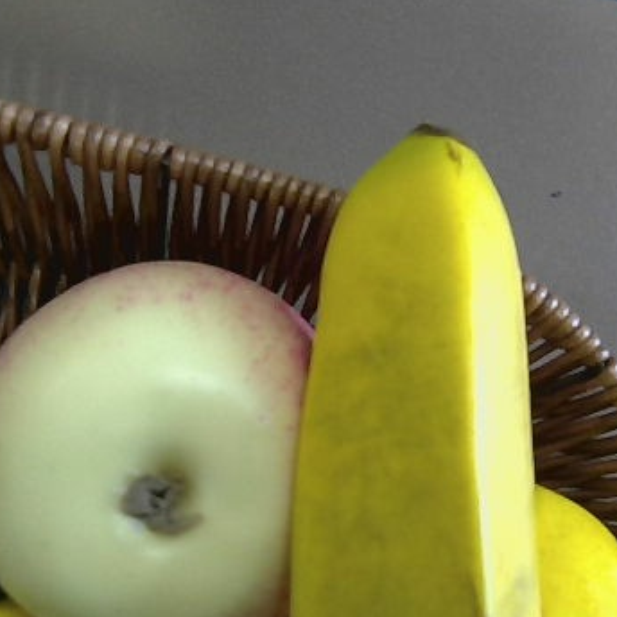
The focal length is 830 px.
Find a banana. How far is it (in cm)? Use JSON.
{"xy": [415, 596], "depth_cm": 12.6}
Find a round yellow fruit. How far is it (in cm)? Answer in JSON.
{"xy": [594, 607], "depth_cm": 16.6}
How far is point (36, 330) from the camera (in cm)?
15.6
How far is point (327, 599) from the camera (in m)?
0.13
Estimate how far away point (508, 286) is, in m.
0.14
